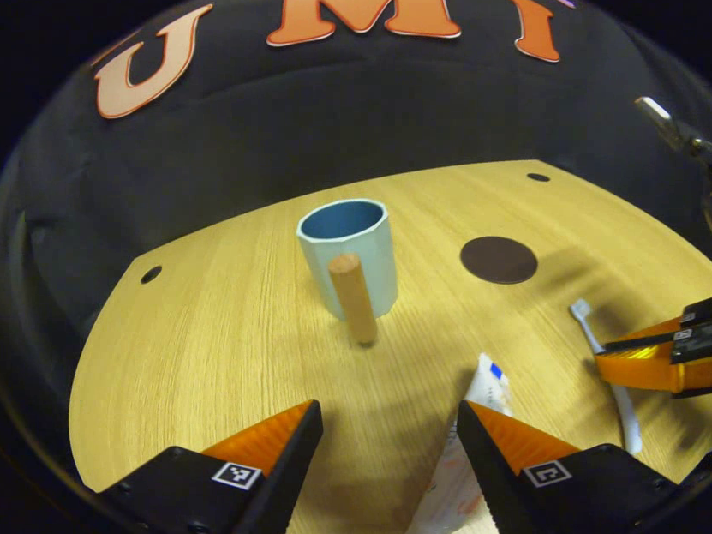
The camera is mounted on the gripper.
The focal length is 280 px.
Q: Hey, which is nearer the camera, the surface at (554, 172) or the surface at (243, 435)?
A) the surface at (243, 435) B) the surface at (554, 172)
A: A)
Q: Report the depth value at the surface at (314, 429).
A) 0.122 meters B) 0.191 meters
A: A)
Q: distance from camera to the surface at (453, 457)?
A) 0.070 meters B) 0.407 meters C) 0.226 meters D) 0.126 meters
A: D)
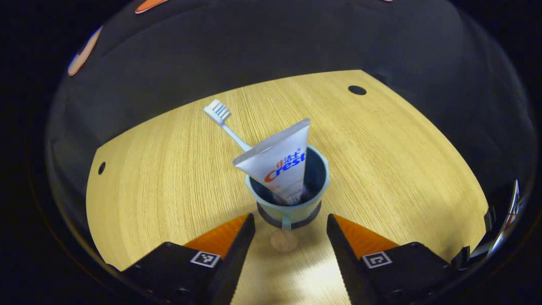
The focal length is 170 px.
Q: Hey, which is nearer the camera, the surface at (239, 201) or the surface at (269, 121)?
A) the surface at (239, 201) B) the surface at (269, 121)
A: A)
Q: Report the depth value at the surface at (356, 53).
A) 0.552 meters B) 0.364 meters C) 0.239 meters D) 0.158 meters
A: B)
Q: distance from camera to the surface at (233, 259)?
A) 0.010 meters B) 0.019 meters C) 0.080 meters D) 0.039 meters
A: C)
